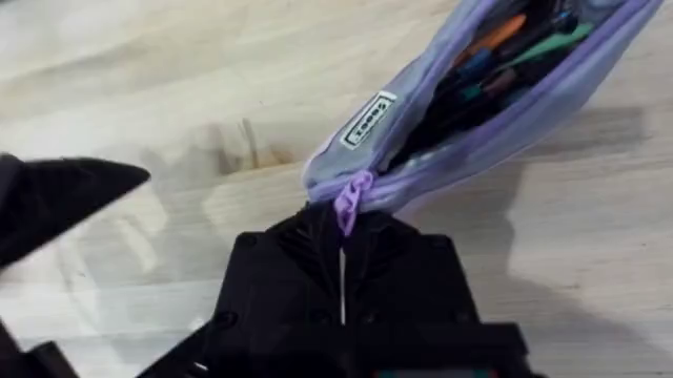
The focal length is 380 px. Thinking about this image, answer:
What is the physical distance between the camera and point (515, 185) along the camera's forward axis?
0.28 metres

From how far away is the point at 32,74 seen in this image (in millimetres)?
399

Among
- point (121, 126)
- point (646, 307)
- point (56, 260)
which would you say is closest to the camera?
point (646, 307)

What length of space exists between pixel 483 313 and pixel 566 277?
0.210 ft

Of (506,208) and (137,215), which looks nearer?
(506,208)

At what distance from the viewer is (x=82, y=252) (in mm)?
393

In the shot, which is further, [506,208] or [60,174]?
[506,208]

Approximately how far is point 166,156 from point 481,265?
29.1 centimetres

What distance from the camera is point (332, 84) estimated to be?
314 millimetres

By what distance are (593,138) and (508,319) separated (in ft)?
0.47

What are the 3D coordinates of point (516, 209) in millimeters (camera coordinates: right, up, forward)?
(128, -19, 281)

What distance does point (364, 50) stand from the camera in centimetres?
30.5

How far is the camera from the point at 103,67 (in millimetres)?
374

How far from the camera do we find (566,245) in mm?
274

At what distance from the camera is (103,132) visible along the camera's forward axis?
0.38 metres

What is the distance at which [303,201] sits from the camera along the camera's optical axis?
32.6 cm

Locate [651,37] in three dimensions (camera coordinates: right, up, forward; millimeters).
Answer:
(205, 97, 254)

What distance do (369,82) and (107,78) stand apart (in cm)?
25.9

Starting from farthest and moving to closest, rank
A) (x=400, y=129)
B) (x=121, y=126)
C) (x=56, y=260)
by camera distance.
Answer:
(x=56, y=260)
(x=121, y=126)
(x=400, y=129)

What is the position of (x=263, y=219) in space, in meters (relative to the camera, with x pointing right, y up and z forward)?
(-0.068, -0.032, 0.336)

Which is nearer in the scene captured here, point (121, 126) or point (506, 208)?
point (506, 208)

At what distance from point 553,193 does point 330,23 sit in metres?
0.21

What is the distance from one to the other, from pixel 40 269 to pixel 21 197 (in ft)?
0.90
